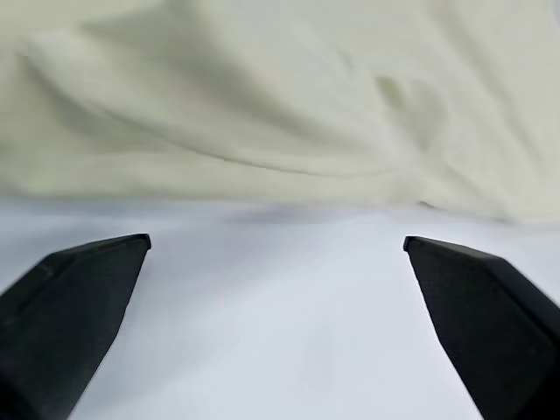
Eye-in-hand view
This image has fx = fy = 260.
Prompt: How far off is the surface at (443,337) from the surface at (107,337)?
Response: 9.7 centimeters

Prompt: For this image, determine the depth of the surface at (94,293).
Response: 7.0 centimeters

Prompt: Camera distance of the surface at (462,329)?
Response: 6.8 centimeters

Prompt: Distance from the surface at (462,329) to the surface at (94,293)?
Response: 9.6 centimeters

